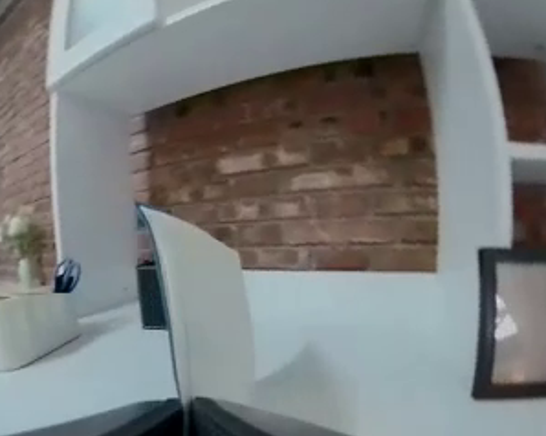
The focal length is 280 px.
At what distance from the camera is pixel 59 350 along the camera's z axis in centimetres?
30.2

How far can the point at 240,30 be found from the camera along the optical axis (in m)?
0.428

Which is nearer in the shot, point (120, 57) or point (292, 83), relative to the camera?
point (120, 57)

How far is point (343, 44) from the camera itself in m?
0.499

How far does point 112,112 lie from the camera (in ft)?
2.009

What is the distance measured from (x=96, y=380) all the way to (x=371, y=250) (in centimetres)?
55.2

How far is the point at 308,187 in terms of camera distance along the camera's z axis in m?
0.628

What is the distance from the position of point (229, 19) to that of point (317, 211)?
0.401 metres

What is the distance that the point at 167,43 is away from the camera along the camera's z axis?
42.2 cm

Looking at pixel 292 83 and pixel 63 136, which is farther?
pixel 292 83

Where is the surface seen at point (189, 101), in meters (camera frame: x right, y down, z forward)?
(-0.206, -0.316, 0.701)

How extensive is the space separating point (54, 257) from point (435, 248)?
4.019ft

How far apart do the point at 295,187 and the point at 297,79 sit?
0.247m

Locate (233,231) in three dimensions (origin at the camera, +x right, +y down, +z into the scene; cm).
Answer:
(-9.4, 3.2, 67.0)

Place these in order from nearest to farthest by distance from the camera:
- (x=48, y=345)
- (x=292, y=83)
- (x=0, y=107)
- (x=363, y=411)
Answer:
(x=363, y=411), (x=48, y=345), (x=292, y=83), (x=0, y=107)

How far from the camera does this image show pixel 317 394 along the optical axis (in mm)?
258

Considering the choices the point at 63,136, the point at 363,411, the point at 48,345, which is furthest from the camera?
the point at 63,136

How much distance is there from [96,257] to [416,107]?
0.762m

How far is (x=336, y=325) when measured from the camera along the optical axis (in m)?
0.472

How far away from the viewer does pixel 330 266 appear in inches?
24.13

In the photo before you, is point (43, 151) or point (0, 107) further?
point (0, 107)

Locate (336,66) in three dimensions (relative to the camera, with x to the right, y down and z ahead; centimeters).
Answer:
(15.1, -33.2, 61.2)

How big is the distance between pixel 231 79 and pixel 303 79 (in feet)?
0.526
